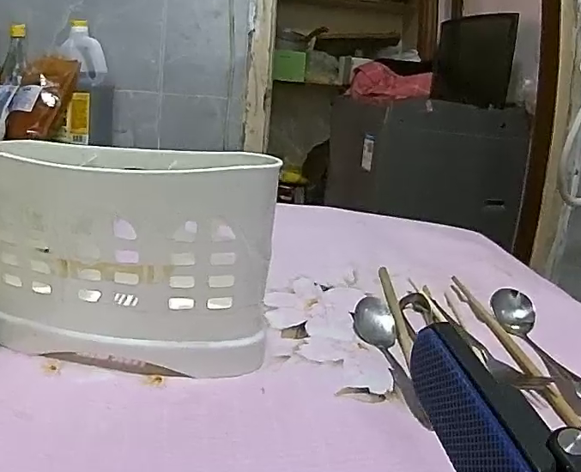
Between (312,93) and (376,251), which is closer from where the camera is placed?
(376,251)

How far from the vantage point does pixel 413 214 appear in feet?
4.874

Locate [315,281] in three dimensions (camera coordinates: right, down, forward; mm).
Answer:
(23, 41, 475)

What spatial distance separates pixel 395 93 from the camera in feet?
6.471

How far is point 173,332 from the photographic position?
0.306 m

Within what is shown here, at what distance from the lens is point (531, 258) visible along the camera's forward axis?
1.205m

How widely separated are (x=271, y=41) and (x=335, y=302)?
68.7 cm

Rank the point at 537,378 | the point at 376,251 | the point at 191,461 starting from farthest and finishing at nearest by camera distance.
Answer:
1. the point at 376,251
2. the point at 537,378
3. the point at 191,461

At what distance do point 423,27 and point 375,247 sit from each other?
186.6 centimetres

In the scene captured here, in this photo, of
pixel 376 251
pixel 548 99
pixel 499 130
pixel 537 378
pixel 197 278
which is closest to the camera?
pixel 197 278

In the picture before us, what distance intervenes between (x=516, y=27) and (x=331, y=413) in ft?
4.782

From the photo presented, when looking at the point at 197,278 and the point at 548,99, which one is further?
the point at 548,99

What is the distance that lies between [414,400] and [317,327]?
10.3 cm

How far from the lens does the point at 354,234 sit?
61.3cm

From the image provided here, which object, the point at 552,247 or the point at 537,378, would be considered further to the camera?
the point at 552,247

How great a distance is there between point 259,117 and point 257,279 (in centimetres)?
72.6

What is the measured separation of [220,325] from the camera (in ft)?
1.027

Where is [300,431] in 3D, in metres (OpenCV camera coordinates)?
(0.009, 0.105, 0.273)

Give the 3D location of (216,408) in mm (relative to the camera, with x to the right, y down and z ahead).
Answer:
(-39, 98, 286)

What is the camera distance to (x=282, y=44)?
6.904 ft

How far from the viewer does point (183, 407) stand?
0.281m

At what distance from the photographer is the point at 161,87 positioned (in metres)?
0.948

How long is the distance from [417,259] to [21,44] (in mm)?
826
